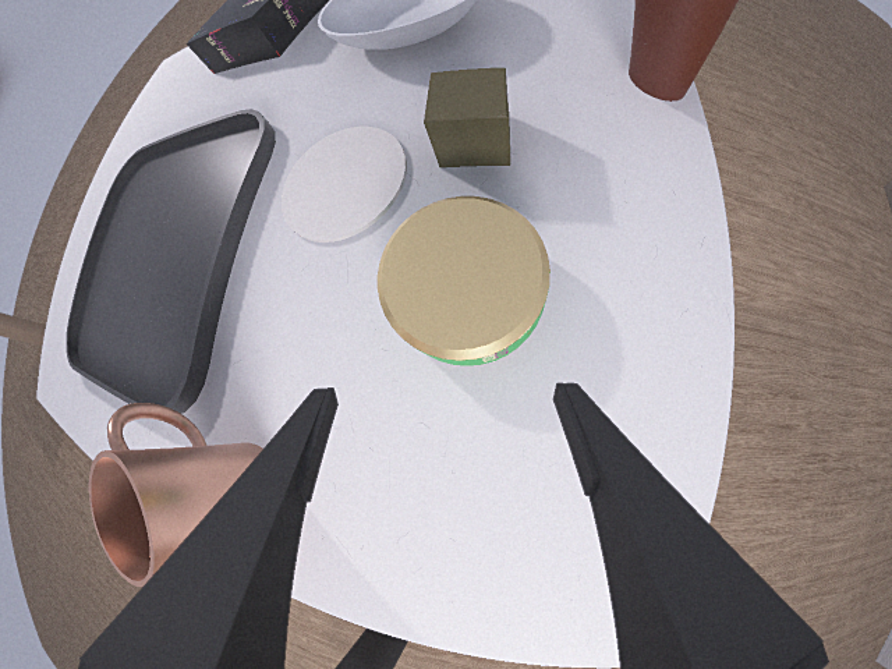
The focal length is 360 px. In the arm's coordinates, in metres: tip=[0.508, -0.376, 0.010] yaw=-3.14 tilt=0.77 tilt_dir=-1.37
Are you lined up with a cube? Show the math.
Cube: pixel (468, 117)
Spot straight below the gripper: (477, 398)
Offset right in the image ~ 0.007 m, after correcting for the viewing angle (in raw pixels, the point is left of the landing spot)
Offset up in the image ~ 0.144 m
Image right, in the arm's axes = (cos(yaw), sin(yaw)) = (cos(-3.14), sin(-3.14)) = (-1.000, -0.002)
Image up, in the arm's axes = (-sin(yaw), cos(yaw)) = (0.002, -1.000)
Move = offset right * image right + offset up * image up = 0.007 * (-1.000, -0.002) + 0.144 * (0.002, -1.000) = (-0.007, -0.144) m
Target = tip + move = (0.508, -0.376) + (-0.007, -0.144) = (0.501, -0.520) m
Length of the move = sqrt((-0.007)**2 + (-0.144)**2) = 0.144 m
Lined up (within 0.02 m)? 0.144 >= 0.02, so no
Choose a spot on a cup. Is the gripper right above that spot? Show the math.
Cup: pixel (673, 43)
Spot straight below the gripper: (477, 398)
Offset right in the image ~ 0.146 m
Offset up in the image ~ 0.205 m
Image right, in the arm's axes = (cos(yaw), sin(yaw)) = (cos(-3.14), sin(-3.14)) = (-1.000, -0.002)
Image up, in the arm's axes = (-sin(yaw), cos(yaw)) = (0.002, -1.000)
Move = offset right * image right + offset up * image up = 0.146 * (-1.000, -0.002) + 0.205 * (0.002, -1.000) = (-0.146, -0.205) m
Target = tip + move = (0.508, -0.376) + (-0.146, -0.205) = (0.362, -0.581) m
Length of the move = sqrt((-0.146)**2 + (-0.205)**2) = 0.252 m
Lined up (within 0.02 m)? 0.252 >= 0.02, so no
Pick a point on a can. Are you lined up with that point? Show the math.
Can: pixel (464, 280)
Spot straight below the gripper: (477, 398)
Offset right in the image ~ -0.001 m
Offset up in the image ~ 0.053 m
Image right, in the arm's axes = (cos(yaw), sin(yaw)) = (cos(-3.14), sin(-3.14)) = (-1.000, -0.002)
Image up, in the arm's axes = (-sin(yaw), cos(yaw)) = (0.002, -1.000)
Move = offset right * image right + offset up * image up = -0.001 * (-1.000, -0.002) + 0.053 * (0.002, -1.000) = (0.001, -0.053) m
Target = tip + move = (0.508, -0.376) + (0.001, -0.053) = (0.509, -0.429) m
Length of the move = sqrt(0.001**2 + (-0.053)**2) = 0.053 m
Lined up (within 0.02 m)? 0.053 >= 0.02, so no
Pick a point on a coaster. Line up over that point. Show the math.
Coaster: pixel (343, 184)
Spot straight below the gripper: (477, 398)
Offset right in the image ~ -0.085 m
Offset up in the image ~ 0.143 m
Image right, in the arm's axes = (cos(yaw), sin(yaw)) = (cos(-3.14), sin(-3.14)) = (-1.000, -0.002)
Image up, in the arm's axes = (-sin(yaw), cos(yaw)) = (0.002, -1.000)
Move = offset right * image right + offset up * image up = -0.085 * (-1.000, -0.002) + 0.143 * (0.002, -1.000) = (0.085, -0.143) m
Target = tip + move = (0.508, -0.376) + (0.085, -0.143) = (0.593, -0.519) m
Length of the move = sqrt(0.085**2 + (-0.143)**2) = 0.166 m
Already lined up (within 0.02 m)? 0.166 >= 0.02, so no
